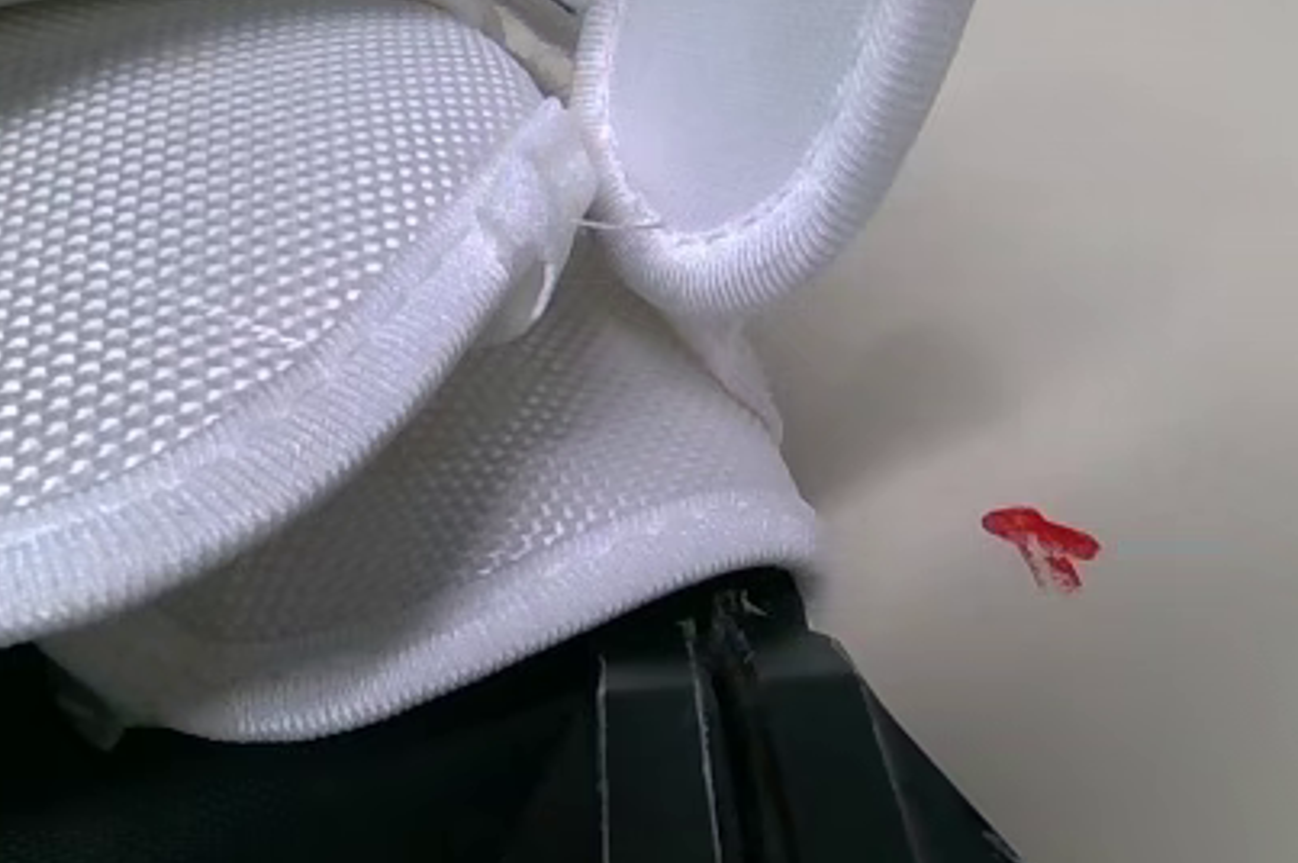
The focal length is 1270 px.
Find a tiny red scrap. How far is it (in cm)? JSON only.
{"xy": [1048, 542], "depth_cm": 12.9}
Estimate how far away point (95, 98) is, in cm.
9.3
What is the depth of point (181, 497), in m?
0.072
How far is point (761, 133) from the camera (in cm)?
9.1
